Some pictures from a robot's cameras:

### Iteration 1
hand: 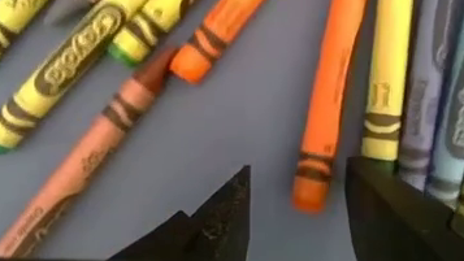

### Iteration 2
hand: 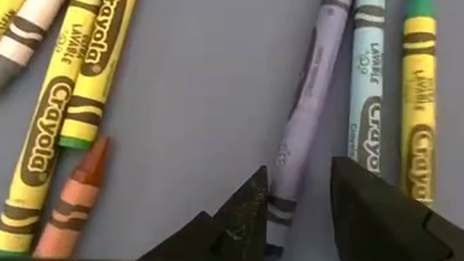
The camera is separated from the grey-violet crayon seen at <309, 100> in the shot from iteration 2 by 12cm.
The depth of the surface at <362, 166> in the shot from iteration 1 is 10cm.
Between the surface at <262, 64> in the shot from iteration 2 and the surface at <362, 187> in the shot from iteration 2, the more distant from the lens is the surface at <262, 64> in the shot from iteration 2.
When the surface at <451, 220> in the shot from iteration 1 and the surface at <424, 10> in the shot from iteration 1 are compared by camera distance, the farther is the surface at <424, 10> in the shot from iteration 1.
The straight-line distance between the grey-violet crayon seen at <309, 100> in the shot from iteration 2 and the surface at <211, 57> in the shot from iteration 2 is 3cm.
